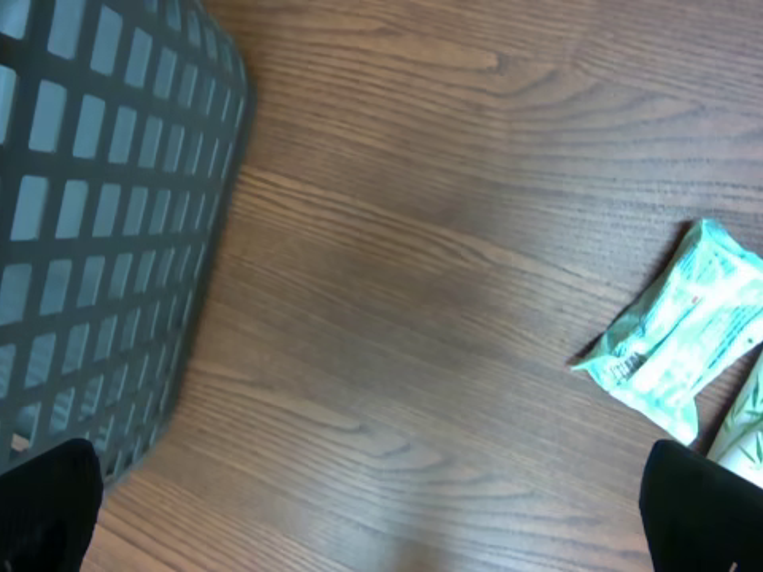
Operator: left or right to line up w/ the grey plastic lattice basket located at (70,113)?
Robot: Left.
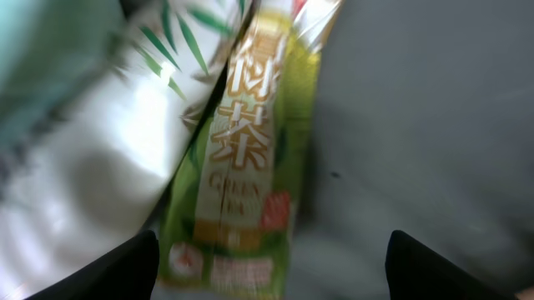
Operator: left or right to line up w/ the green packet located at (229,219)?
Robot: Left.
